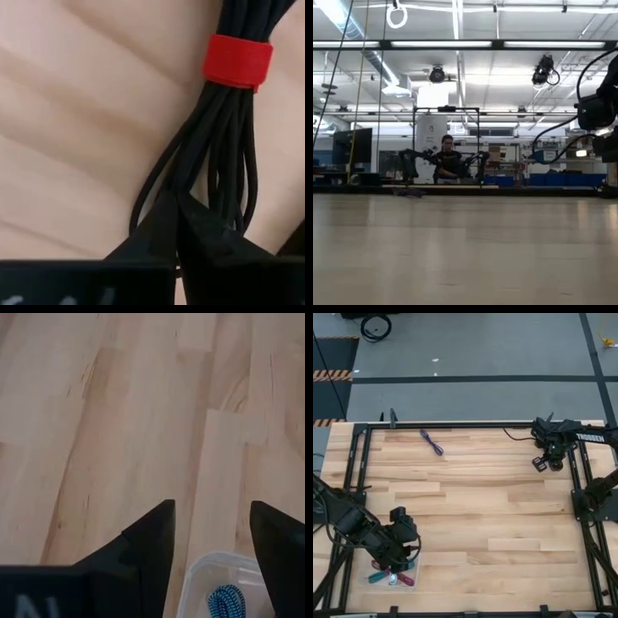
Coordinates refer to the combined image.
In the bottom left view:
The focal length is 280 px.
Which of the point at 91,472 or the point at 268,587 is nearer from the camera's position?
the point at 268,587

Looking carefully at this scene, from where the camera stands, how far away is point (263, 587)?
0.847 ft

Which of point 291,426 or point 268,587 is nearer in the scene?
point 268,587

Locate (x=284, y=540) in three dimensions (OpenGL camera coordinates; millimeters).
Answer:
(37, -21, -71)

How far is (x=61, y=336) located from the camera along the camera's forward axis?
0.352m

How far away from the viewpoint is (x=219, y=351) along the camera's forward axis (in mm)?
340

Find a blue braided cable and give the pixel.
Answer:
[224,603]

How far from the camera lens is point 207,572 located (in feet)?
0.869

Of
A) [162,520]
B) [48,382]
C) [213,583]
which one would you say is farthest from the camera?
[48,382]

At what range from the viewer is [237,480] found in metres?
0.291

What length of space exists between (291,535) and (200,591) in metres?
0.217

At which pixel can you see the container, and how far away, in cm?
(194, 576), 26.5 cm

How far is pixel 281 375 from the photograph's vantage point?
0.327 meters

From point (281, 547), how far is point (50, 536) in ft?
0.829

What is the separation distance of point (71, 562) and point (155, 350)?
0.258 meters

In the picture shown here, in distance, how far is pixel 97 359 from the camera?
341mm

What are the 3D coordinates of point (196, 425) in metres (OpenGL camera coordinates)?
(0.051, 0.046, -0.311)

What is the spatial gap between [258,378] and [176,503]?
187 mm

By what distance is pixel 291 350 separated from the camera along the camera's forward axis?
1.110 ft
